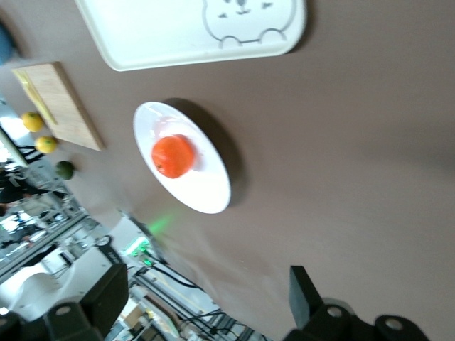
how wide would u say the orange is
In millimetres, please. Tell me briefly.
About 70 mm, judging by the image.
What is the distance between the orange near (173, 156) and the plate near (202, 188), measured point to point (millimetres)? Tell me briefly.
The distance is about 92 mm.
